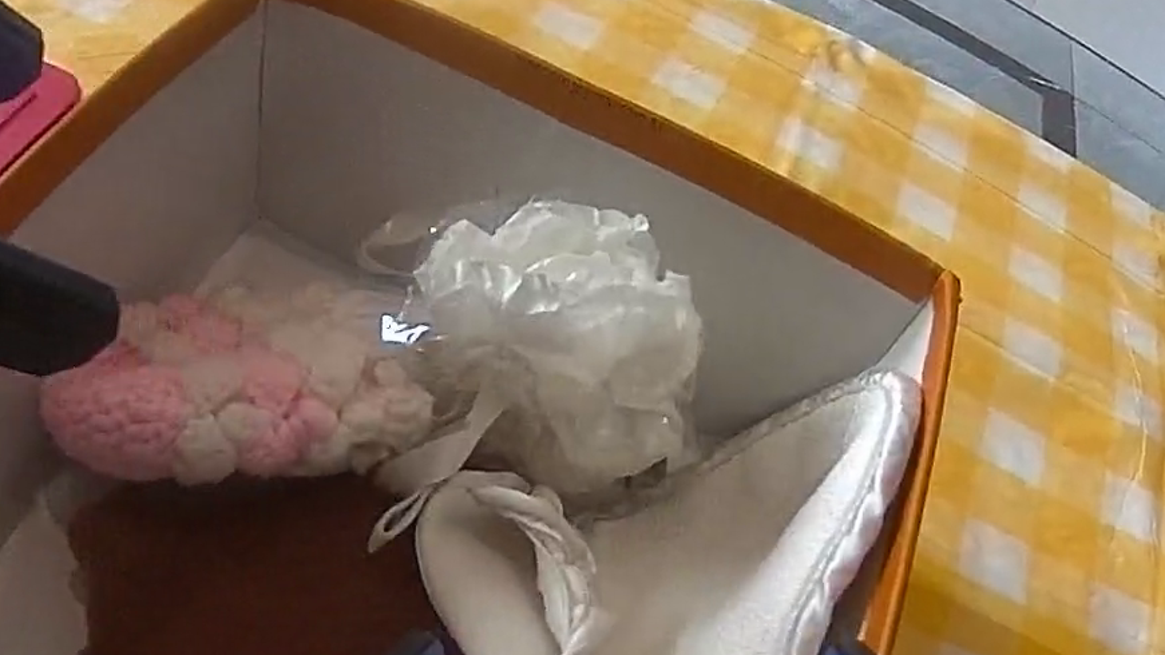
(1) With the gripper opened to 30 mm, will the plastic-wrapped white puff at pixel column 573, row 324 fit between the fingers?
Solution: No.
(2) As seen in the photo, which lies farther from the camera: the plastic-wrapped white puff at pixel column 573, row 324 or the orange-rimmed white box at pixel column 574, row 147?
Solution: The orange-rimmed white box.
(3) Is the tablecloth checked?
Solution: Yes, it is.
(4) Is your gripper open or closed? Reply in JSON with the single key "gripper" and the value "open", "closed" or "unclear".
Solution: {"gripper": "unclear"}
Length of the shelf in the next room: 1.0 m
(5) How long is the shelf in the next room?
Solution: The shelf in the next room is 1.0 m long.
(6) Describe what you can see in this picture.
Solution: An open box with an orange rim sits on a yellow and white checked tablecloth, holding a pink and cream knitted item, a ruffled white item in clear plastic, a shiny white fabric item and something dark reddish-brown, with a dark gripper part at the left edge.
